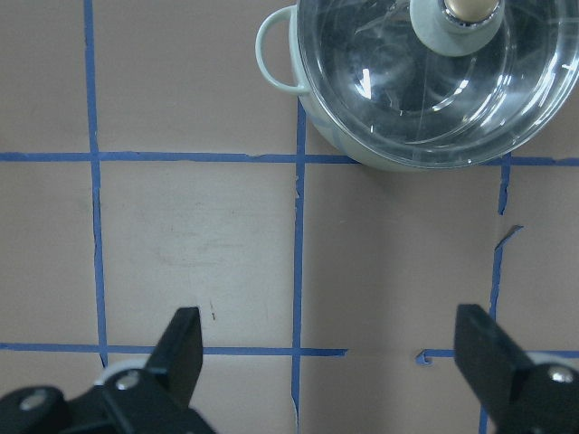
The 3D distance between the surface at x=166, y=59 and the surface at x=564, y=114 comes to 0.460m.
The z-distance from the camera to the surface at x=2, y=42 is 0.474m.
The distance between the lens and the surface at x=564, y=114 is 0.486m.
